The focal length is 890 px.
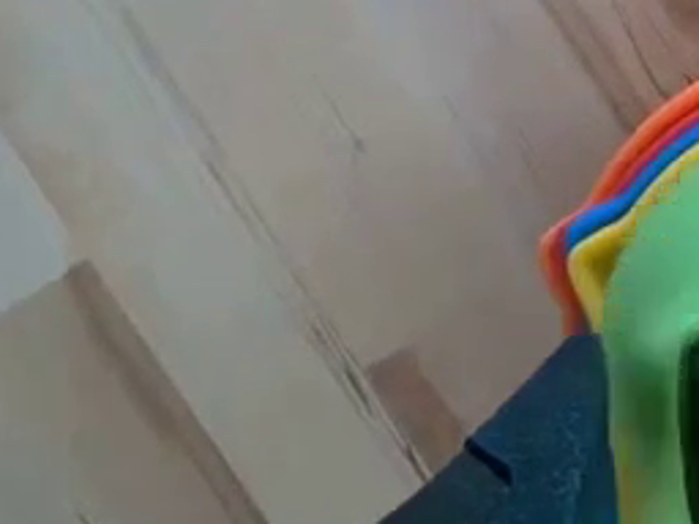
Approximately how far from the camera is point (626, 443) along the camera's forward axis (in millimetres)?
103

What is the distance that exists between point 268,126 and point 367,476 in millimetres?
87

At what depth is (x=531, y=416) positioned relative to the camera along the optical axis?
7.9 cm

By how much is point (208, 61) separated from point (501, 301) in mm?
85

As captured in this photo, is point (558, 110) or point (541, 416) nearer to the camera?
point (541, 416)

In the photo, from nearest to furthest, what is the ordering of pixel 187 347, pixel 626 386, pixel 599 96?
pixel 626 386
pixel 599 96
pixel 187 347

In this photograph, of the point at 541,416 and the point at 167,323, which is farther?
the point at 167,323

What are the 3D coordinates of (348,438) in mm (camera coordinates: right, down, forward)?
(1, 42, 221)

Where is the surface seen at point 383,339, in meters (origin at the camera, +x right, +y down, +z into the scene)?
(0.009, 0.018, 0.212)

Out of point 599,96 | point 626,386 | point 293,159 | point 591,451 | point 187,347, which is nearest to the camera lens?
point 591,451

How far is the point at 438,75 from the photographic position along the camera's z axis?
0.631 feet

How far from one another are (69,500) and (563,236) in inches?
6.61

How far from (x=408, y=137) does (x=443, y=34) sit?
0.95 inches

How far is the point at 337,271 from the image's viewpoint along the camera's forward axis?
212mm

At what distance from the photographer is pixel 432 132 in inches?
7.71

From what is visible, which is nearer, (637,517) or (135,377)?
(637,517)

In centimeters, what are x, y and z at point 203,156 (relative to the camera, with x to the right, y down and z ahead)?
(-3.2, -2.4, 21.6)

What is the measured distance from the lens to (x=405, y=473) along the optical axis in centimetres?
21.8

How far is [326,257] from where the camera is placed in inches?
8.34

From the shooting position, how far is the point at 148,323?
231 millimetres

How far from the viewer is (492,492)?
2.59 inches

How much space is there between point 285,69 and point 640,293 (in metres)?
0.12

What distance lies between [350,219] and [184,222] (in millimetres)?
40
